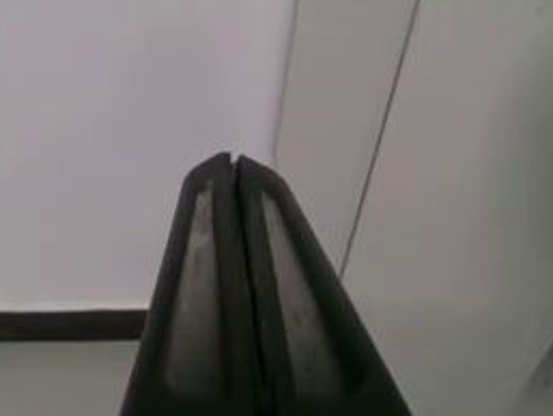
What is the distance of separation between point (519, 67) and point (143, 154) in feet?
1.510

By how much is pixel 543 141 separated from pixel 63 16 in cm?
45.5

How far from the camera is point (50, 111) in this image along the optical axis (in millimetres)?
761

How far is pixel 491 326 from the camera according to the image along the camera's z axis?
0.701 meters

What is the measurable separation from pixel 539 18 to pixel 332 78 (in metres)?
0.186

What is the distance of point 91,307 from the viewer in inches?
39.21

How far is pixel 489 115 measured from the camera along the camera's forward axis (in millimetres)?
508

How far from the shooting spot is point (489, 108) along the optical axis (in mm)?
503

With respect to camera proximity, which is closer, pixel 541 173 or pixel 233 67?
pixel 541 173

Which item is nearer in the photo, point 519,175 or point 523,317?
point 519,175

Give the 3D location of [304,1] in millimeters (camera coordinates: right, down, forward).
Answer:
(23, -198, 685)

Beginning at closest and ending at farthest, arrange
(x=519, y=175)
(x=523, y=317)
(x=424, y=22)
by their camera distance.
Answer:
(x=424, y=22), (x=519, y=175), (x=523, y=317)

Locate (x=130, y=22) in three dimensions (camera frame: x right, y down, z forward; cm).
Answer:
(-15.1, -18.9, 70.6)

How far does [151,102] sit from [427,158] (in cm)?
36.1

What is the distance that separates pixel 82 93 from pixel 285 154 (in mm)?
231

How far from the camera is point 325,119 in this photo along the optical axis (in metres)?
0.625

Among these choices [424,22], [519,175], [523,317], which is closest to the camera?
[424,22]

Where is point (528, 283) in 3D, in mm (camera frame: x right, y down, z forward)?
(217, 66, 660)

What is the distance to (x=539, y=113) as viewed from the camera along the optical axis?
517 mm

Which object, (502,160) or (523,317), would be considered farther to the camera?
(523,317)

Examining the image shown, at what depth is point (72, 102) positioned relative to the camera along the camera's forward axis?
759mm

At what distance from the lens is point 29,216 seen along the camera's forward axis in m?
0.860

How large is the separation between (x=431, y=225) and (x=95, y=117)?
0.398 meters
